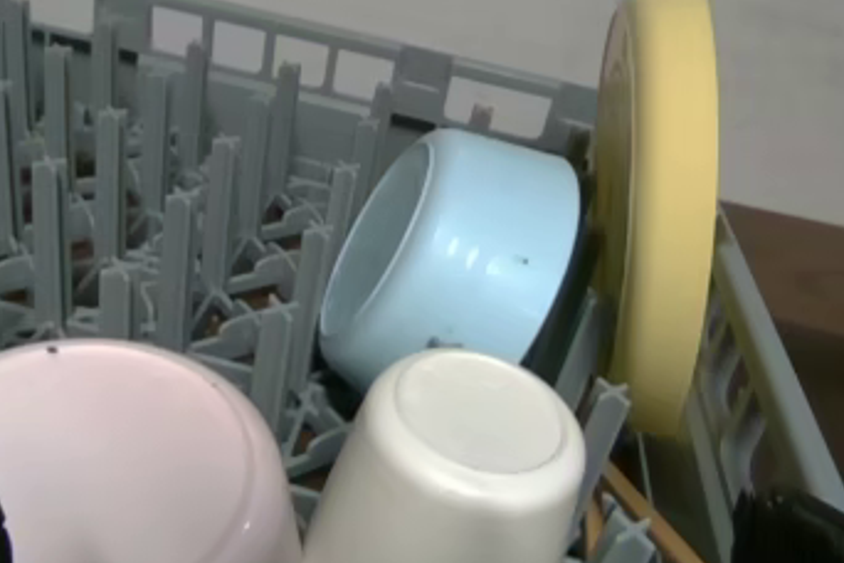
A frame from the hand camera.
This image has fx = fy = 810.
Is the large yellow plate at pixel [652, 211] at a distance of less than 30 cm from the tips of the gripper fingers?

yes

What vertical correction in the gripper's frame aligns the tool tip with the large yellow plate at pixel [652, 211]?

2.5 cm down

